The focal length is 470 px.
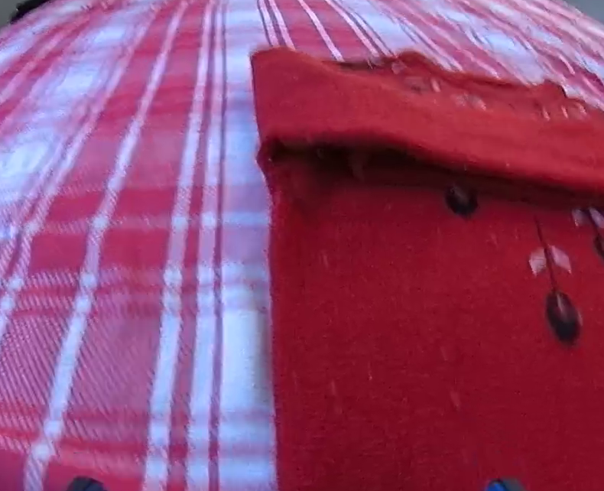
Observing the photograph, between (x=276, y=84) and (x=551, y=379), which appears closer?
(x=551, y=379)

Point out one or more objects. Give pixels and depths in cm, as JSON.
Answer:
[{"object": "red knitted garment", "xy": [498, 365], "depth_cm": 15.7}, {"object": "red-and-white plaid bed cover", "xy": [38, 287], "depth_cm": 18.7}]

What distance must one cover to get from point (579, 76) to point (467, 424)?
549 millimetres

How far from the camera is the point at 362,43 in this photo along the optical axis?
0.46 meters

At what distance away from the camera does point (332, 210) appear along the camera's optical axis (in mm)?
216

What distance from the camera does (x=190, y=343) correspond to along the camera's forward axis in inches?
6.53

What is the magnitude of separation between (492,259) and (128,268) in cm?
16.2

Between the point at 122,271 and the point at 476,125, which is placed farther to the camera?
the point at 476,125

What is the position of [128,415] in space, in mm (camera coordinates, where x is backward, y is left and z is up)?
(-143, 59, -56)

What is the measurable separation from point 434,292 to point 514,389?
0.05 m

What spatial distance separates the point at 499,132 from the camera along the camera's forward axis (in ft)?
0.90

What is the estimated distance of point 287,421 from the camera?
13.8 centimetres

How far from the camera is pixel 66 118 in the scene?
0.32 m

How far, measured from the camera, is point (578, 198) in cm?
23.5

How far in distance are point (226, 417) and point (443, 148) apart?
16.7 cm

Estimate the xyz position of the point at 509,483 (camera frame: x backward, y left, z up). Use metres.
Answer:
(-0.092, -0.050, -0.053)

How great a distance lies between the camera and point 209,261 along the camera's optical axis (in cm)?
19.8

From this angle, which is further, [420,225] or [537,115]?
[537,115]
